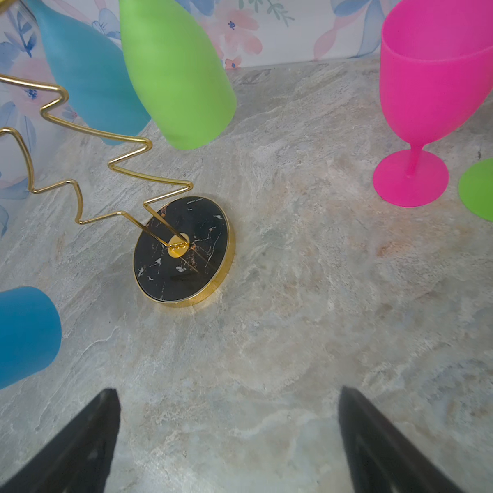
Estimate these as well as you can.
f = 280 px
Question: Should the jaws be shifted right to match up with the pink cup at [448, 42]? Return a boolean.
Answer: true

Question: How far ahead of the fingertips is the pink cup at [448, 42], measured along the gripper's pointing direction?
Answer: around 8.1 in

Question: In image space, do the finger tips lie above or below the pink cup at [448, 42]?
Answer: below

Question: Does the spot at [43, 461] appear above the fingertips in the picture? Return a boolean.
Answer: false

